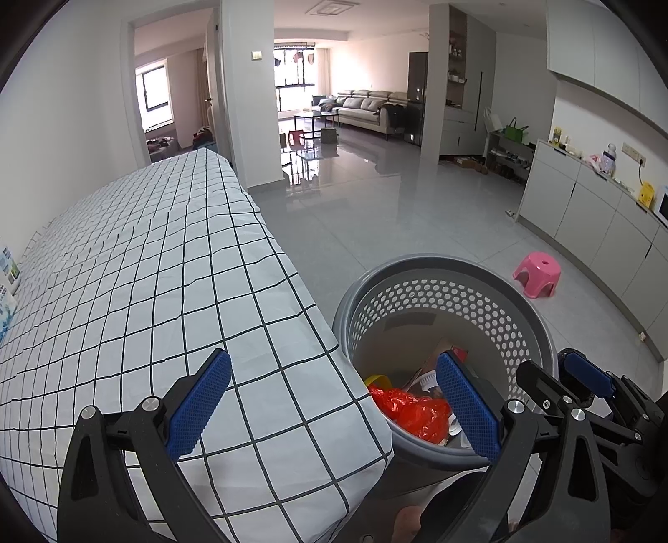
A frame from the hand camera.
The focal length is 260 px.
Could you estimate how far the checked tablecloth located at (146, 272) is from the camera? Tell me briefly.
Answer:
Maybe 27 cm.
From this vantage point, how far off is the spot at pixel (549, 310)? Tell me briefly.
Answer:
The depth is 113 cm.
Work out which of the spot at pixel (188, 362) and the spot at pixel (486, 247) is closer to the camera. Tell me briefly.
Answer:
The nearer one is the spot at pixel (188, 362).
From where this photo was taken, how far away is the spot at pixel (550, 288)? Tell me briefly.
Answer:
118 cm from the camera.
